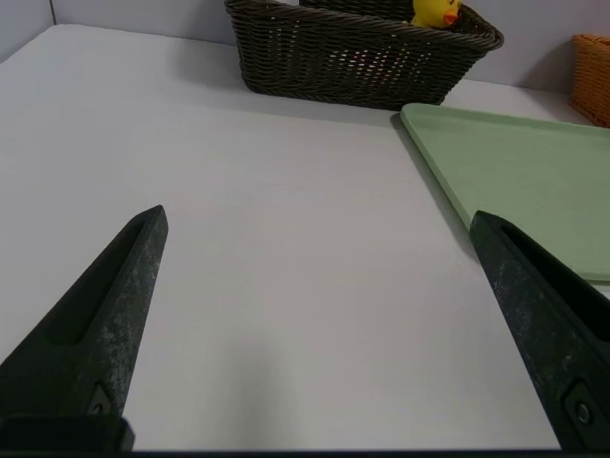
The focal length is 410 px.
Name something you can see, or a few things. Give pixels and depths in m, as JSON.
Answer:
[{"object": "dark basket", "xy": [357, 60], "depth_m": 0.432}, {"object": "tray", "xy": [548, 184], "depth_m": 0.402}]

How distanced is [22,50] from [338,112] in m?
0.364

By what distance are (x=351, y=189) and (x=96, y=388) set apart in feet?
0.936

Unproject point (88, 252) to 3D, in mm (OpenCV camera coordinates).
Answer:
(-129, 14, 238)

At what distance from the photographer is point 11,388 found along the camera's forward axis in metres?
0.062

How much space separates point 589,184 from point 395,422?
35.5 cm

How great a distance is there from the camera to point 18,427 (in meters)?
0.055

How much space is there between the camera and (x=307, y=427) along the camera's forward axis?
0.599 feet

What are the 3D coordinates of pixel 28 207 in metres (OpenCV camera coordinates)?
(-0.181, -0.014, 0.257)

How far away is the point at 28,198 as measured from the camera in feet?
0.865

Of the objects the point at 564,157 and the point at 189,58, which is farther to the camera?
the point at 189,58

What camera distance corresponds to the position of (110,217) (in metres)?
0.264

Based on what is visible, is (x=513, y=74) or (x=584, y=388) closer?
(x=584, y=388)

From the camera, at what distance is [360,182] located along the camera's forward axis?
351mm

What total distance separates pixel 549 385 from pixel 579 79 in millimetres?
668

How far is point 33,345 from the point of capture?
69mm

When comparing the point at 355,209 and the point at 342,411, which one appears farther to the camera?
the point at 355,209

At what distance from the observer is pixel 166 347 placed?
0.199 metres
